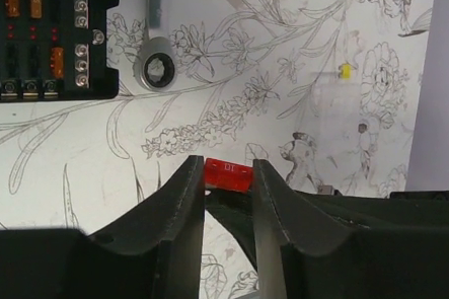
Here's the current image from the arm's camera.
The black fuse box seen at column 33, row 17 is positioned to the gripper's left.
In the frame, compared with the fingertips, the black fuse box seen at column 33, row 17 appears higher.
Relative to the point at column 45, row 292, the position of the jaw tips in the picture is higher.
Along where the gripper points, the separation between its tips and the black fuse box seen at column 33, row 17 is 0.117 meters.
